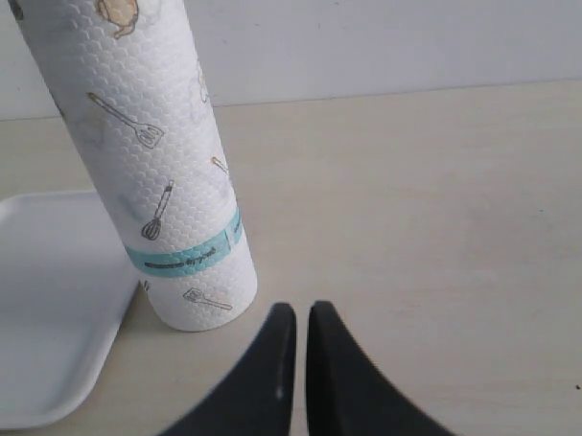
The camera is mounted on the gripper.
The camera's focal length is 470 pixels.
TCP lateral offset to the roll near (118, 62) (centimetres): left: 8.7
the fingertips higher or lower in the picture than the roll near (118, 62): lower
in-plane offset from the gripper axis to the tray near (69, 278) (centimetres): left: 19.7, then down: 12.4
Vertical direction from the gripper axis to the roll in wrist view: up
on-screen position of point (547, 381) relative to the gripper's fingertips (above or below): below
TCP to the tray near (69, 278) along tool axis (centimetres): 26.0
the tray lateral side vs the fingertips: left
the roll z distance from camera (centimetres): 22.6
